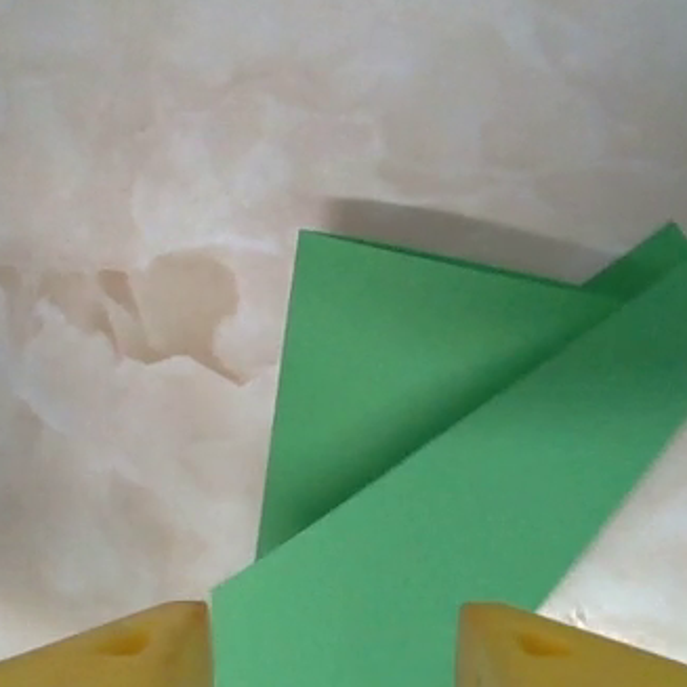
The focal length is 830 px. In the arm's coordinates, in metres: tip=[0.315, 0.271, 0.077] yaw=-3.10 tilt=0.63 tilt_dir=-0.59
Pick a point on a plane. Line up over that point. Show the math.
Plane: at (456, 450)
Where the gripper would land: (485, 520)
Offset right in the picture ≈ -0.003 m
Offset up in the picture ≈ 0.012 m
Picture right, in the arm's axes = (cos(yaw), sin(yaw)) = (cos(-3.10), sin(-3.10)) = (-0.999, -0.042)
Picture up, in the arm's axes = (-sin(yaw), cos(yaw)) = (0.042, -0.999)
Move = offset right × picture right + offset up × picture up = -0.003 × (-0.999, -0.042) + 0.012 × (0.042, -0.999) = (0.004, -0.012) m
New position = tip + move = (0.315, 0.271) + (0.004, -0.012) = (0.319, 0.259) m
Length of the move = √(0.004² + (-0.012)²) = 0.013 m
Lined up before the move (within 0.02 m)? 0.013 < 0.02, so yes
